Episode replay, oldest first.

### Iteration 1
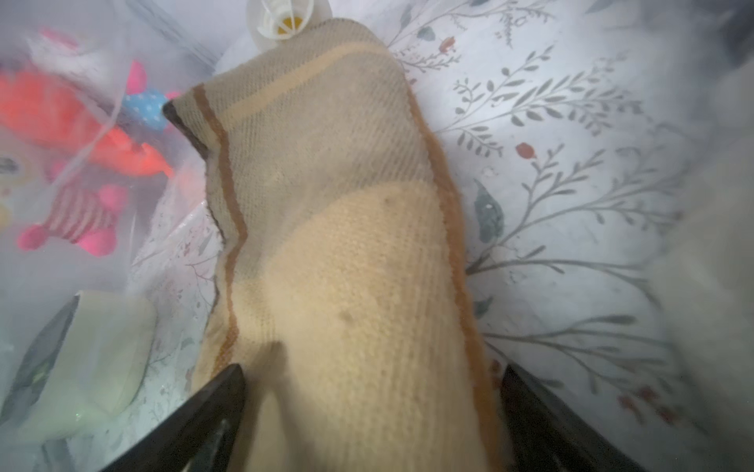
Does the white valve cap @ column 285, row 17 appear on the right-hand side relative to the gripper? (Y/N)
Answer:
N.

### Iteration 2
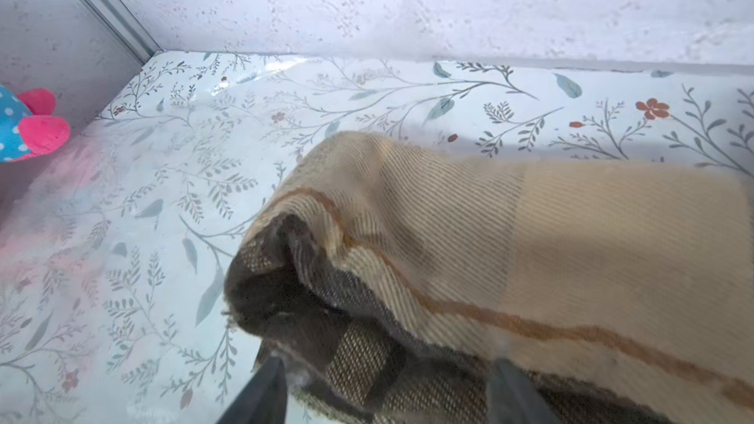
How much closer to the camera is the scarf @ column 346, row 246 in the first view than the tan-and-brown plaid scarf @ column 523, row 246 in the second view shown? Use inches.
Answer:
4 inches.
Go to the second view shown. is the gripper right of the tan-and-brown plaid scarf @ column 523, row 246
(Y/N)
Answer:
N.
